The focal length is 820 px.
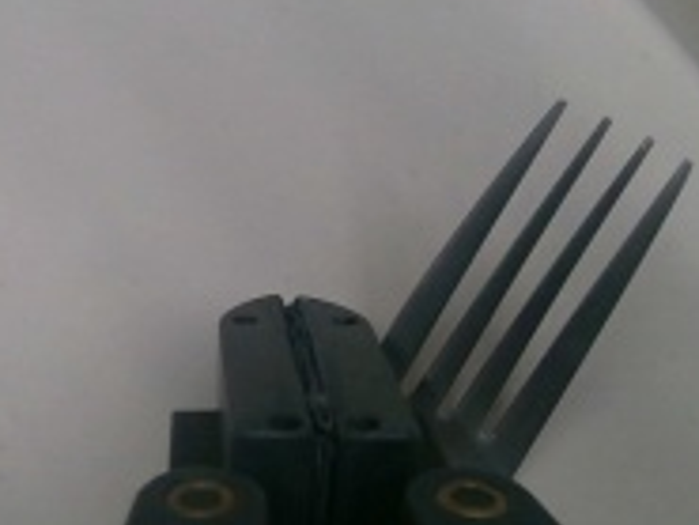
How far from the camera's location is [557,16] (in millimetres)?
134

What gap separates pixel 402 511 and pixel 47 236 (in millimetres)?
69

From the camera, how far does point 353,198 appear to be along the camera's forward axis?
0.12 m

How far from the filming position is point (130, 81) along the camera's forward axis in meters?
0.12

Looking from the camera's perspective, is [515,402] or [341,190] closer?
[515,402]

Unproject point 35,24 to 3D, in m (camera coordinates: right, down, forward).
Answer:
(-0.048, -0.036, 0.121)

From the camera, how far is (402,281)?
0.12 meters

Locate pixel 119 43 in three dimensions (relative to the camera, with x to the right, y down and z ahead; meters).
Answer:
(-0.035, -0.033, 0.123)

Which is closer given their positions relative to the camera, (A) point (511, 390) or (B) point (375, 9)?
(A) point (511, 390)

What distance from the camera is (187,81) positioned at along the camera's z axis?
12.3cm

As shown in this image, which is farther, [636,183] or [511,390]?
[636,183]

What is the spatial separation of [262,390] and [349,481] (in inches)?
0.49

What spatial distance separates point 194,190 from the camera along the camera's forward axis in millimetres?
119

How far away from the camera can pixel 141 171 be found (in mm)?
118

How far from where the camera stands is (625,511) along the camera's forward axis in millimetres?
116

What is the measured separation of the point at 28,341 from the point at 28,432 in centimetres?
1.3

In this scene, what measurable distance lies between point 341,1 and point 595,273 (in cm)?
5.5

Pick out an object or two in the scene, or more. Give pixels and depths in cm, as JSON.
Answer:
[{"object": "dark fork", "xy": [545, 292], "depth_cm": 11.9}]
